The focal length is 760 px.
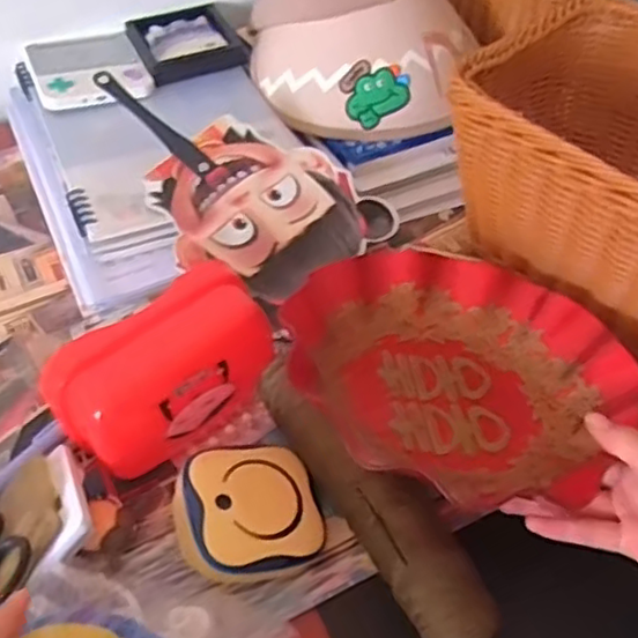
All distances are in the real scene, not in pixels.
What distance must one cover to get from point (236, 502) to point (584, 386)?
0.218 meters

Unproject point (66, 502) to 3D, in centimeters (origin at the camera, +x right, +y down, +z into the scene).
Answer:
(-13.4, 9.7, 40.0)

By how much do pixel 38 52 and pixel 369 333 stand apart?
1.358 ft

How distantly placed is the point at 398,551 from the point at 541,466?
95 millimetres

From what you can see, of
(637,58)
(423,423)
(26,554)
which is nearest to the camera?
(26,554)

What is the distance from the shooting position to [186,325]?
431 mm

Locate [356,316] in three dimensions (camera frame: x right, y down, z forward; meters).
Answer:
(0.024, -0.002, 0.488)

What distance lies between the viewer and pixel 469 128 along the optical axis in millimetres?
490

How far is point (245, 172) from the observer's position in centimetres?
58.6

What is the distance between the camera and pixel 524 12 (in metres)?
0.681

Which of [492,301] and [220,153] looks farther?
[220,153]

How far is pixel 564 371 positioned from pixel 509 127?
155 millimetres

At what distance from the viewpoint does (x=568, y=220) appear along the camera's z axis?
467 millimetres

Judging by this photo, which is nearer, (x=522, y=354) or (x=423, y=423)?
(x=423, y=423)

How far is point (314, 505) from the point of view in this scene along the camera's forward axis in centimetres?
42.7

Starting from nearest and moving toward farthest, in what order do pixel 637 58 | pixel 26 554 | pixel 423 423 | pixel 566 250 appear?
pixel 26 554 → pixel 423 423 → pixel 566 250 → pixel 637 58

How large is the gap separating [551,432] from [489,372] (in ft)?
0.199

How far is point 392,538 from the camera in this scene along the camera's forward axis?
1.275 feet

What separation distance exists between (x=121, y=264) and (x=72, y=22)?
32.9cm

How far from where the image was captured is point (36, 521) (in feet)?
1.297

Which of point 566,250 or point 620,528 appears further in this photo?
point 566,250

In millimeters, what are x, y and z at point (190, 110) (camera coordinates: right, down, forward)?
(-109, -177, 645)

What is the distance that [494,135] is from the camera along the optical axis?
0.479m
